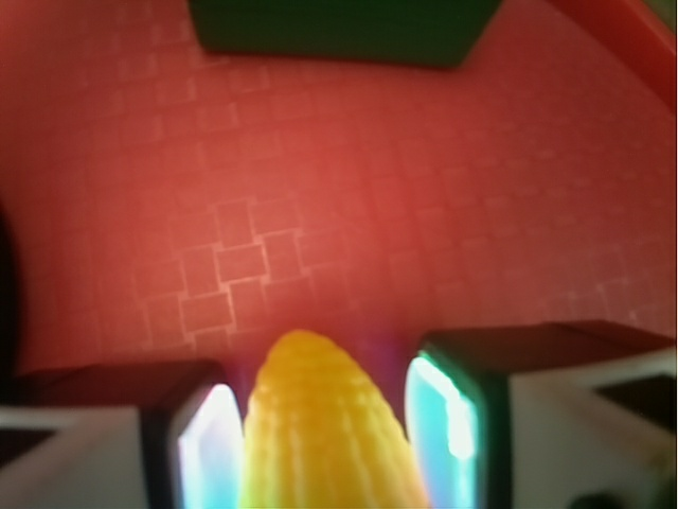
[request] What's the range from the camera to the green block at pixel column 339, row 27, in millimetres? A rough figure will do.
[reply] about 70 millimetres
[request] Report the depth value at point column 175, row 265. (in millimetres) A rough figure will do.
[reply] about 71 millimetres
[request] what is distance between point column 18, row 224 and point column 175, row 265
(in millimetres) A rough figure will do.
[reply] about 35 millimetres
[request] What's the z-distance of point column 390, row 348 from the camera, in millimetres? A rough figure will do.
[reply] about 73 millimetres
[request] Range to point column 18, row 224, in millimetres? A rough figure will do.
[reply] about 69 millimetres
[request] Depth reading at point column 221, row 279, in millimetres? A rough figure will do.
[reply] about 71 millimetres
[request] Along the viewing direction, how far away is point column 141, row 214, in millimetres? A rough figure will do.
[reply] about 72 millimetres
[request] What is the distance between the camera and point column 434, row 132, in millimetres? A rough figure will do.
[reply] about 81 millimetres
